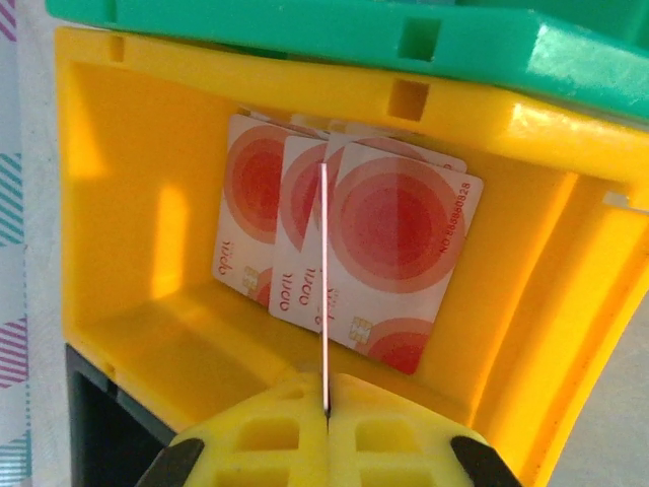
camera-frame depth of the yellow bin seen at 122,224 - 16.0 centimeters
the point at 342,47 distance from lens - 7.5 centimeters
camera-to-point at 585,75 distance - 6.6 centimeters
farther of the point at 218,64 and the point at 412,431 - The point at 218,64
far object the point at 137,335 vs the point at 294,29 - The point at 137,335
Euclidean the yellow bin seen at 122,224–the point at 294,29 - 11.5 centimeters
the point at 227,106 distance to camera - 18.0 centimeters
